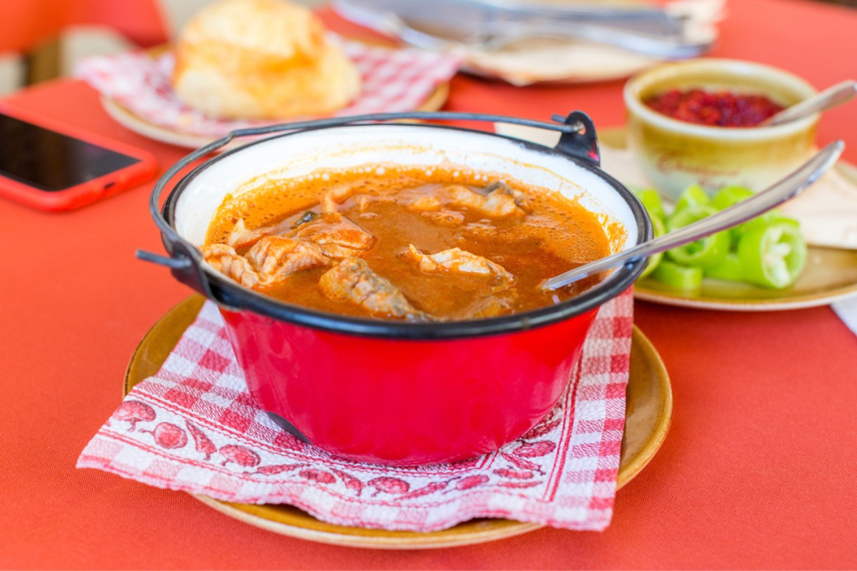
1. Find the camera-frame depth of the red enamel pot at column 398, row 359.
Roughly 40.0 cm.
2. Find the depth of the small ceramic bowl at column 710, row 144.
Roughly 63.7 cm.
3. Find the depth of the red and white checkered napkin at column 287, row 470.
Roughly 43.5 cm.
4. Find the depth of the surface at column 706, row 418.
Roughly 49.2 cm.
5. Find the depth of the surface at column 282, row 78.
Roughly 78.6 cm.
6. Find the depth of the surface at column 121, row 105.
Roughly 76.4 cm.
